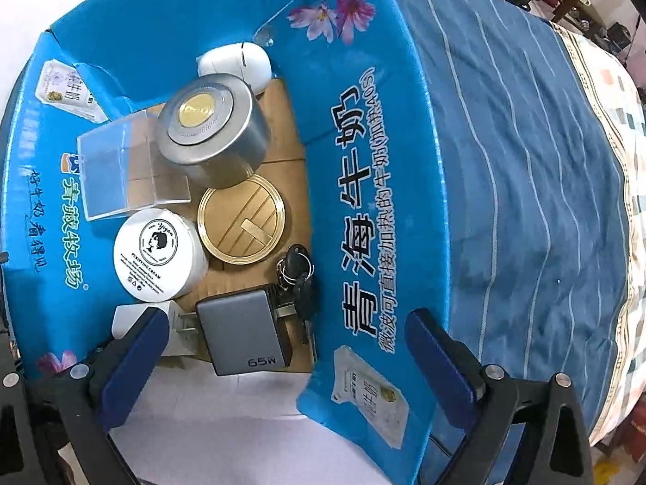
[request] Looking at the picture, what's the actual width of the gold round lid at (240, 219)? (in cm)
[reply] around 6.7 cm
